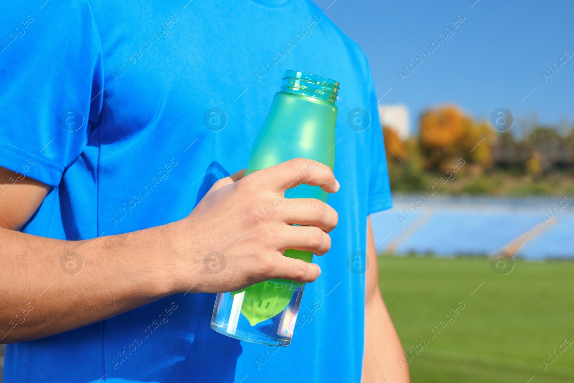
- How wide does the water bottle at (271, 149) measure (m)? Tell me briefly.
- The estimated width of the water bottle at (271, 149) is 0.065 m.
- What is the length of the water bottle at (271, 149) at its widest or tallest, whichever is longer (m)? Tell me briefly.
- Lengthwise, the water bottle at (271, 149) comes in at around 0.215 m.
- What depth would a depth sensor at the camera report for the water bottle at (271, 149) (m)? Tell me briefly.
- The depth of the water bottle at (271, 149) is 0.607 m.
